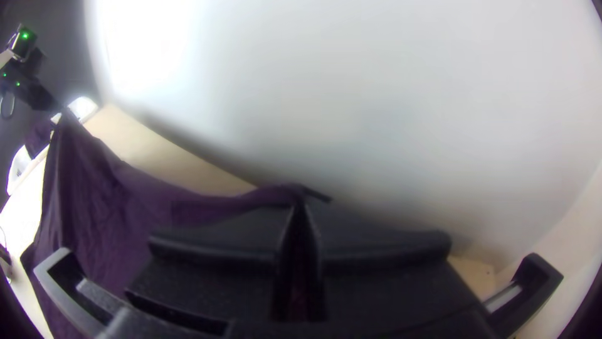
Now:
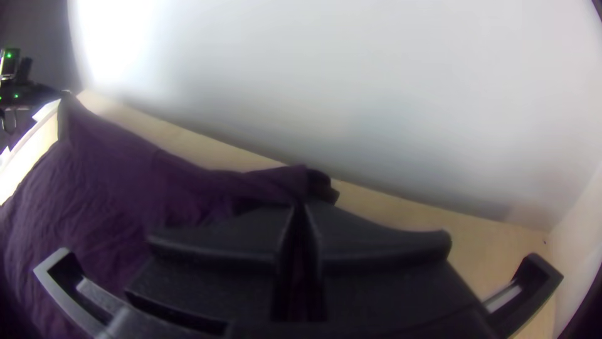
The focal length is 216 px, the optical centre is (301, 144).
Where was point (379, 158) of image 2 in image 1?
[364, 199]
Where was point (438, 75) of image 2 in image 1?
[411, 152]
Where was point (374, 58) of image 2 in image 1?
[366, 138]
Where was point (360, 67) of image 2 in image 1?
[356, 142]
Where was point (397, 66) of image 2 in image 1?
[382, 145]
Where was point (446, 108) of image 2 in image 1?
[415, 173]
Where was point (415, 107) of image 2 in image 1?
[392, 171]
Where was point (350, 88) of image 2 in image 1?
[347, 154]
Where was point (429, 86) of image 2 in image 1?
[403, 159]
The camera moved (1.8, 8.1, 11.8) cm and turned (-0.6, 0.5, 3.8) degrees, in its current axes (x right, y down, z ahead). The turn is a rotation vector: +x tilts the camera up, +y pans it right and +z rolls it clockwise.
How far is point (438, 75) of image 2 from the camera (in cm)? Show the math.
Same point in image 1: (411, 152)
Lens distortion: too large to triangulate
Depth by eye ≈ 21.0 cm
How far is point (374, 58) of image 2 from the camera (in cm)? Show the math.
Same point in image 1: (366, 138)
Lens distortion: too large to triangulate
Depth by eye ≈ 23.1 cm
